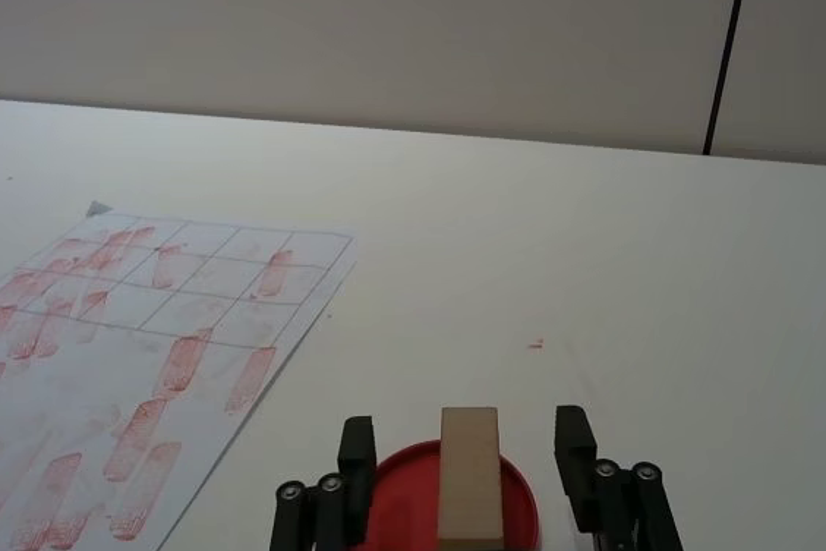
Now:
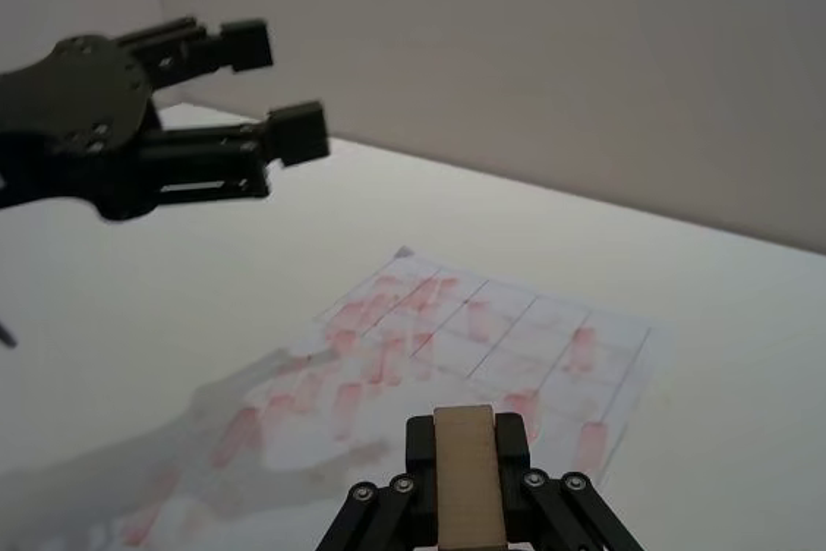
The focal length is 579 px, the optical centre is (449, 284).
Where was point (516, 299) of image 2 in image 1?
[214, 236]
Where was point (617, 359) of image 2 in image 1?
[307, 277]
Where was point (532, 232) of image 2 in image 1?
[248, 163]
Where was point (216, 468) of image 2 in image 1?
out of view
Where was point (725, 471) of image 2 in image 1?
[394, 367]
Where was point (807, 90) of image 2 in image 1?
out of view
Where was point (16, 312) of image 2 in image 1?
out of view
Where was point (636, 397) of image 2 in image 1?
[319, 312]
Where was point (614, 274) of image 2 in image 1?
[325, 191]
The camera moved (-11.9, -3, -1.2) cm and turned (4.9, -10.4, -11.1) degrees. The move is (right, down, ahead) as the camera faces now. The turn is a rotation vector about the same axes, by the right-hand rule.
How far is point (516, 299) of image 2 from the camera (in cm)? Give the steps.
Same point in image 1: (214, 236)
Lens distortion: small
Corrected for the turn = (214, 236) rotated by (-4.9, 10.4, 11.1) degrees = (338, 255)
Shift in x = 338 - 516 = -178 px
Pixels from centre = 338 - 449 = -111 px
Depth = (focal length * move right - pixels from centre * move ahead) / shift = (579 * (-11.9) - (-111) * (-1.2)) / (-178) = (-6890.1 - 133.2) / (-178) = -7023.3 / (-178) = 39.5 cm
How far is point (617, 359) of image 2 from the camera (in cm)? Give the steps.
Same point in image 1: (307, 277)
Lens distortion: small
Corrected for the turn = (307, 277) rotated by (-4.9, 10.4, 11.1) degrees = (413, 309)
Shift in x = 413 - 617 = -204 px
Pixels from centre = 413 - 449 = -36 px
Depth = (focal length * move right - pixels from centre * move ahead) / shift = (579 * (-11.9) - (-36) * (-1.2)) / (-204) = (-6890.1 - 43.2) / (-204) = -6933.3 / (-204) = 34.0 cm
